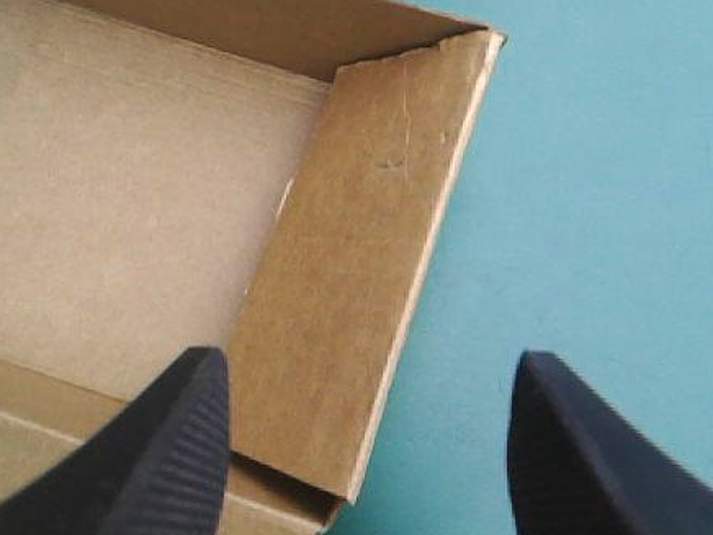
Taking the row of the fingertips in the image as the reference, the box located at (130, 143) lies above it.
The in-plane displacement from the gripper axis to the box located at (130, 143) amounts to 12 centimetres left and 4 centimetres down.
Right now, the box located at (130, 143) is 30 centimetres from the gripper tips.
